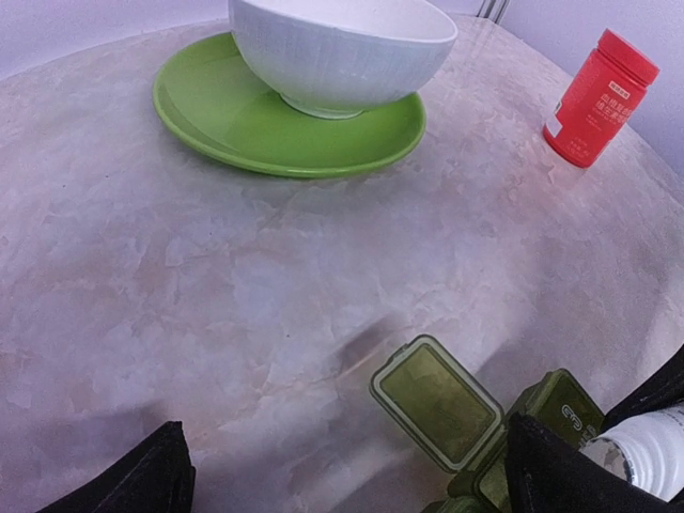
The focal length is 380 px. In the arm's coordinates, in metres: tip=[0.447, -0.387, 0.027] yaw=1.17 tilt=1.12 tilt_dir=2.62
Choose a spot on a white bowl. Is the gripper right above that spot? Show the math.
White bowl: pixel (340, 59)
Going straight down, the gripper lands at: (334, 452)
Error right in the image ≈ -0.010 m
Error up in the image ≈ 0.131 m
Image right, in the arm's axes = (cos(yaw), sin(yaw)) = (cos(1.17), sin(1.17)) = (0.390, 0.921)
Image up, in the arm's axes = (-sin(yaw), cos(yaw)) = (-0.921, 0.390)
Move = error right × image right + error up × image up = -0.010 × (0.390, 0.921) + 0.131 × (-0.921, 0.390) = (-0.125, 0.042) m
New position = tip + move = (0.447, -0.387) + (-0.125, 0.042) = (0.322, -0.345) m
Length of the move = √((-0.125)² + 0.042²) = 0.132 m
Lined up (within 0.02 m)? 0.132 ≥ 0.02, so no
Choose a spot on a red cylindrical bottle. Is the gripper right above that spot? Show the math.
Red cylindrical bottle: pixel (609, 88)
Going straight down, the gripper lands at: (334, 452)
Error right in the image ≈ 0.182 m
Error up in the image ≈ 0.196 m
Image right, in the arm's axes = (cos(yaw), sin(yaw)) = (cos(1.17), sin(1.17)) = (0.390, 0.921)
Image up, in the arm's axes = (-sin(yaw), cos(yaw)) = (-0.921, 0.390)
Move = error right × image right + error up × image up = 0.182 × (0.390, 0.921) + 0.196 × (-0.921, 0.390) = (-0.110, 0.244) m
New position = tip + move = (0.447, -0.387) + (-0.110, 0.244) = (0.337, -0.143) m
Length of the move = √((-0.110)² + 0.244²) = 0.268 m
Lined up (within 0.02 m)? 0.268 ≥ 0.02, so no
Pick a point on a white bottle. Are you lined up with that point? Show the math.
White bottle: pixel (642, 449)
Going straight down, the gripper lands at: (334, 452)
Error right in the image ≈ 0.069 m
Error up in the image ≈ -0.017 m
Image right, in the arm's axes = (cos(yaw), sin(yaw)) = (cos(1.17), sin(1.17)) = (0.390, 0.921)
Image up, in the arm's axes = (-sin(yaw), cos(yaw)) = (-0.921, 0.390)
Move = error right × image right + error up × image up = 0.069 × (0.390, 0.921) + (-0.017) × (-0.921, 0.390) = (0.043, 0.057) m
New position = tip + move = (0.447, -0.387) + (0.043, 0.057) = (0.490, -0.330) m
Length of the move = √(0.043² + 0.057²) = 0.071 m
Lined up (within 0.02 m)? 0.071 ≥ 0.02, so no
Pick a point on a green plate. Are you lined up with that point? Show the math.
Green plate: pixel (212, 102)
Going straight down, the gripper lands at: (334, 452)
Error right in the image ≈ -0.069 m
Error up in the image ≈ 0.160 m
Image right, in the arm's axes = (cos(yaw), sin(yaw)) = (cos(1.17), sin(1.17)) = (0.390, 0.921)
Image up, in the arm's axes = (-sin(yaw), cos(yaw)) = (-0.921, 0.390)
Move = error right × image right + error up × image up = -0.069 × (0.390, 0.921) + 0.160 × (-0.921, 0.390) = (-0.174, -0.001) m
New position = tip + move = (0.447, -0.387) + (-0.174, -0.001) = (0.273, -0.388) m
Length of the move = √((-0.174)² + (-0.001)²) = 0.174 m
Lined up (within 0.02 m)? 0.174 ≥ 0.02, so no
